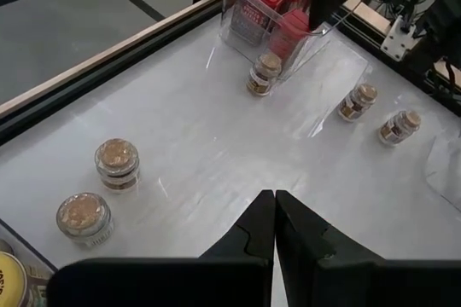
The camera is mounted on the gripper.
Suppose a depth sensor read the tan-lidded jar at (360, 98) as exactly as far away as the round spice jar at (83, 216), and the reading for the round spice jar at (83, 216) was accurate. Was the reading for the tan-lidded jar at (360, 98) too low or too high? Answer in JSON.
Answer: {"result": "too low"}
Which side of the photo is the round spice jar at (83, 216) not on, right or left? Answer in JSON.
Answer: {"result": "right"}
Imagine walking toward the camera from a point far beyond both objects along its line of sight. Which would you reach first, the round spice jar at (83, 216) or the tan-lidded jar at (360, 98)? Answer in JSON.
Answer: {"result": "the tan-lidded jar"}
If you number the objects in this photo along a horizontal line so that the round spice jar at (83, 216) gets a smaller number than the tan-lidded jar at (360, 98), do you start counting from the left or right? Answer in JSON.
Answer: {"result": "left"}
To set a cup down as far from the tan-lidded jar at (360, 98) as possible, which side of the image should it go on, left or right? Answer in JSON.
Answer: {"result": "left"}
